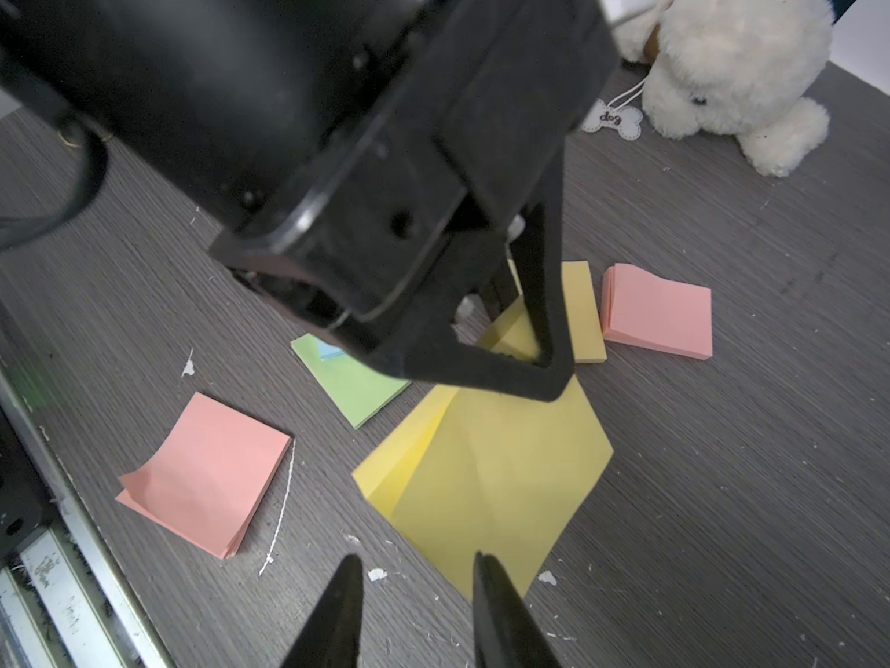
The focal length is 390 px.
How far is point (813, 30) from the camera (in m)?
0.255
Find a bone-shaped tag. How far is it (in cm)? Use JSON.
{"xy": [621, 119], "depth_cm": 34.7}
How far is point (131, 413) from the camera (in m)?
0.277
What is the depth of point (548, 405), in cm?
13.7
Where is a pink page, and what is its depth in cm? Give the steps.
Location: (200, 486)
Edges: (158, 449), (260, 499)
Span in pixels = √((260 − 158)² + (499 − 449)²) = 114 px
Real span ≈ 7.7 cm
Depth = focal length × real span / span in pixels = 390 × 7.7 / 114 = 26.3 cm
